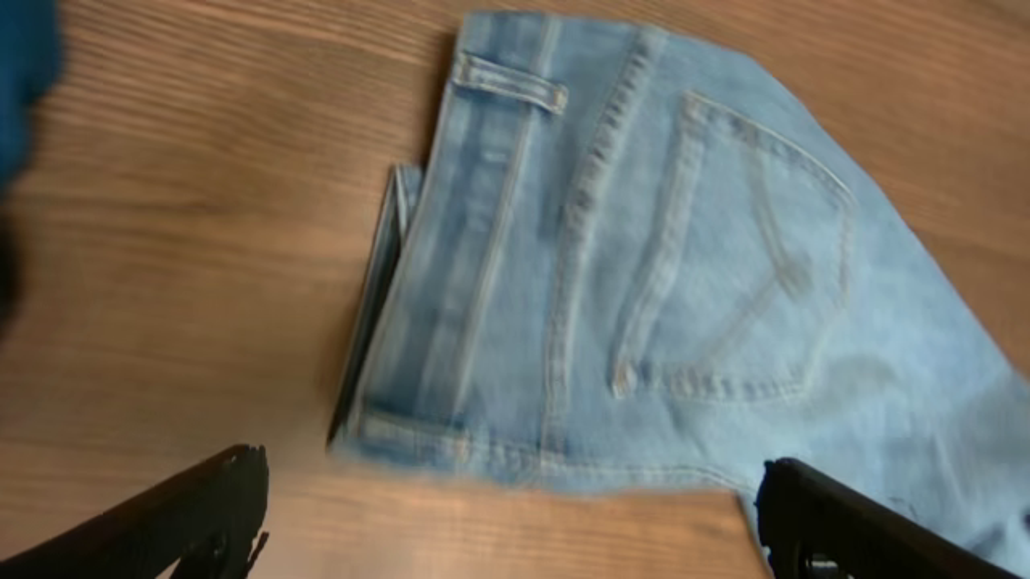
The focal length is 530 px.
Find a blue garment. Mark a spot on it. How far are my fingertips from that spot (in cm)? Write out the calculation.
Where the fingertips would meet: at (513, 475), depth: about 9.5 cm
Blue garment: at (678, 314), depth: about 24.5 cm
Ahead = object depth - fingertip depth = 24.5 - 9.5 = 15.0 cm
Right of the fingertips: about 7.6 cm
Down from the fingertips: about -2.3 cm
Distance = sqrt(ahead^2 + right^2 + down^2) = sqrt(15.0^2 + 7.6^2 + (-2.3)^2) = 17.0 cm
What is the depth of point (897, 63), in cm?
34.0
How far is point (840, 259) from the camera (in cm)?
28.0
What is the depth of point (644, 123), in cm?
23.6
